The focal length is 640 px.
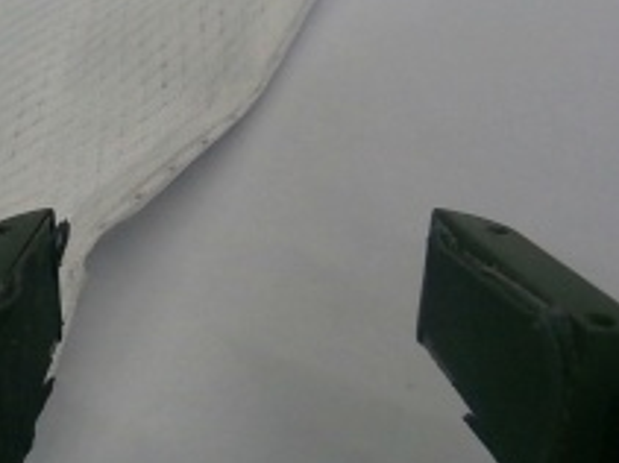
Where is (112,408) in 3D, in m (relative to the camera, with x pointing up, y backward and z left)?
(-0.043, -0.147, 0.047)

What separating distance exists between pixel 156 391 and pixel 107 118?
0.085 meters

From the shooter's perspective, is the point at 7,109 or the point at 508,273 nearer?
the point at 508,273

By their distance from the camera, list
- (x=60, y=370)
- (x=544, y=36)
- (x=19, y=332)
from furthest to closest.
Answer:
1. (x=544, y=36)
2. (x=60, y=370)
3. (x=19, y=332)

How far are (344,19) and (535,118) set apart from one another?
0.065 m

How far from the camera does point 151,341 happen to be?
156 mm

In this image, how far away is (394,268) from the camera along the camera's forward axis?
17.1cm

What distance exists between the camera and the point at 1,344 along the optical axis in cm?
6.9

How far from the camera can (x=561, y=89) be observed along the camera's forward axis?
0.657ft

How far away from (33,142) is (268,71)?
7.5 cm

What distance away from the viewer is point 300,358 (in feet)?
0.518

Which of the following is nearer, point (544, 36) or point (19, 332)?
point (19, 332)

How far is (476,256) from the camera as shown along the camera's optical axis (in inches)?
3.66

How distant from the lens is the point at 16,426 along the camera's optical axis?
7.4cm

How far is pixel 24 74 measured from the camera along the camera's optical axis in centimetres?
19.3

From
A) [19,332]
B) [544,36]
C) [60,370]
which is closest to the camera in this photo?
[19,332]

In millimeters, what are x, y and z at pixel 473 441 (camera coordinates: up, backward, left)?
(-47, -153, -36)

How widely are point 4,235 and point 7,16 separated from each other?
0.502 feet

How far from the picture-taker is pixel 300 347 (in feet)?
0.522

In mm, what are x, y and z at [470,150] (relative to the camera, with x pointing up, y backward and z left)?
(23, -189, -44)

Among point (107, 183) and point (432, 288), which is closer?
point (432, 288)
